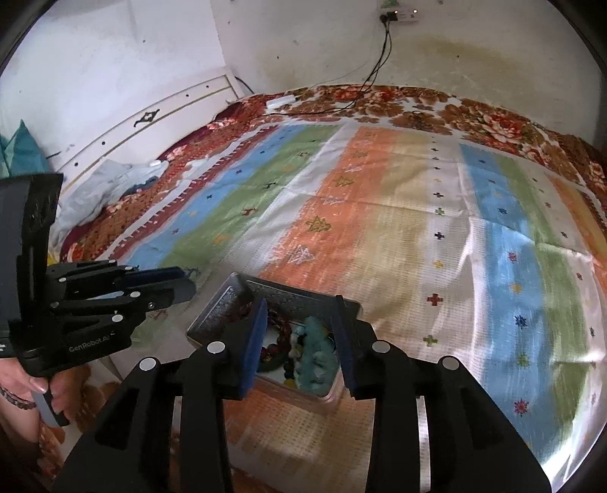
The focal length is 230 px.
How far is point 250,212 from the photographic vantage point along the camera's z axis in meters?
0.431

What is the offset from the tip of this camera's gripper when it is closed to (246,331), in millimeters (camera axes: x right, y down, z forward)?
(-24, -2, -38)

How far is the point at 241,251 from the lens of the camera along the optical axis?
0.356 m

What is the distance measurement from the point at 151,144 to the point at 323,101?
0.797 m

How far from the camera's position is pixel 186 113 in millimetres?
911

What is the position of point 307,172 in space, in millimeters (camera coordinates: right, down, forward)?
(11, -171, 507)

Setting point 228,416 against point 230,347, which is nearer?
point 230,347

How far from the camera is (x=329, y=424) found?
16.9cm

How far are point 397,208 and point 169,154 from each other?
2.814 ft

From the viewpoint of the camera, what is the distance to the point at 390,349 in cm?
7.7

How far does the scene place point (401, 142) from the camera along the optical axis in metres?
0.565

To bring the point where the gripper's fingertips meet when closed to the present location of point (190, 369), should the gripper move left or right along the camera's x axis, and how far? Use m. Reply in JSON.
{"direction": "left", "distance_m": 0.039}

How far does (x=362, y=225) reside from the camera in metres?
0.364

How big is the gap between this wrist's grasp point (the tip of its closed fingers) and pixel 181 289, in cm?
9.3

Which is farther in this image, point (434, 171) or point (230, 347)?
point (434, 171)

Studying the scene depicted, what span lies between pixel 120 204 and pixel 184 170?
0.789 ft

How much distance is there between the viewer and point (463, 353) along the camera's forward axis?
0.185m

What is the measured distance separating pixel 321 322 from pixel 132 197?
68.7 cm

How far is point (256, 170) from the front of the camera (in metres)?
0.554

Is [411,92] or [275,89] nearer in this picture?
[411,92]

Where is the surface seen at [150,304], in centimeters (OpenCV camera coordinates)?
(-9.9, 3.6, 12.6)

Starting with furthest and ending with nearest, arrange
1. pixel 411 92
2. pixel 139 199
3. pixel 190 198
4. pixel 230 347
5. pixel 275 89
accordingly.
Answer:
pixel 275 89 → pixel 411 92 → pixel 139 199 → pixel 190 198 → pixel 230 347

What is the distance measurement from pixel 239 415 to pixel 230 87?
1482 mm

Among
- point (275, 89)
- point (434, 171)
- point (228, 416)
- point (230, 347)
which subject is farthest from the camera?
point (275, 89)

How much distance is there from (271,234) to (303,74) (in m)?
1.056

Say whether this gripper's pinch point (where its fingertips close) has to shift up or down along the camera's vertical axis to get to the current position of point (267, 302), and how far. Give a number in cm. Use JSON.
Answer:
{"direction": "down", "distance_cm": 2.4}

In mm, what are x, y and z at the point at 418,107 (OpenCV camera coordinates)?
(468, -571, 728)
